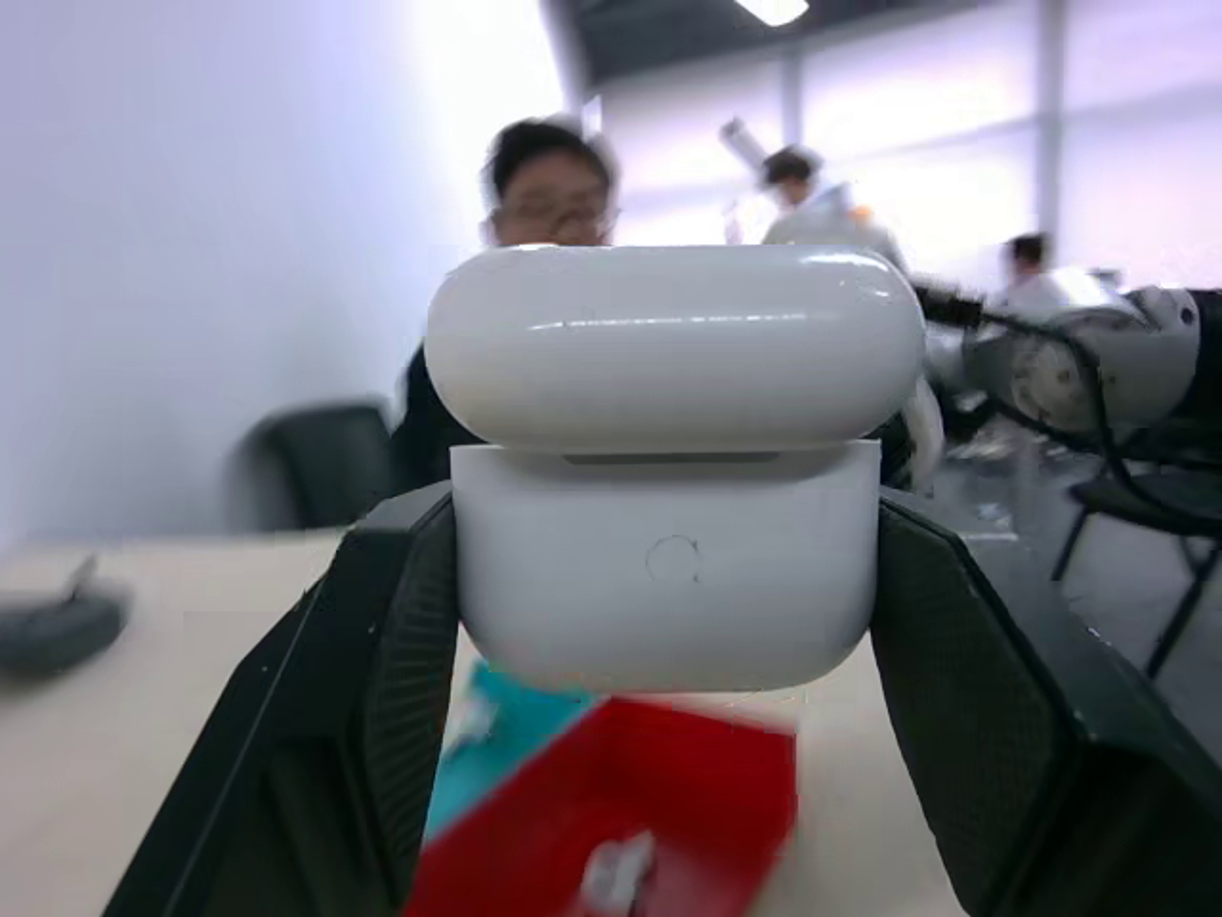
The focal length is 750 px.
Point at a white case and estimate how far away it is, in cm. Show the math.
Position in the image: (673, 470)
Edges: (458, 571), (874, 566)
Span in pixels = sqrt((874 - 458)^2 + (571 - 566)^2) = 416 px
Actual span: about 4.9 cm
Depth = focal length * actual span / span in pixels = 750 * 4.9 / 416 = 8.8 cm
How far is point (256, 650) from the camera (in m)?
0.066
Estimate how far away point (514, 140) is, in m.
0.936
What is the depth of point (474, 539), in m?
0.089
